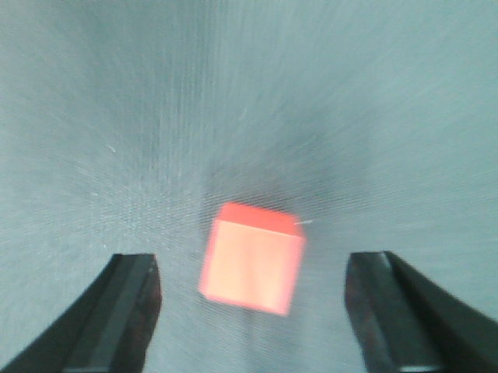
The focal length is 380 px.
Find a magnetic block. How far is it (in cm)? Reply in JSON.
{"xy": [251, 267], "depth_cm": 15.9}
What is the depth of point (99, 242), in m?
0.20
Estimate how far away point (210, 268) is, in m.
0.16
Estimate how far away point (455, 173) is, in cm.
18.5
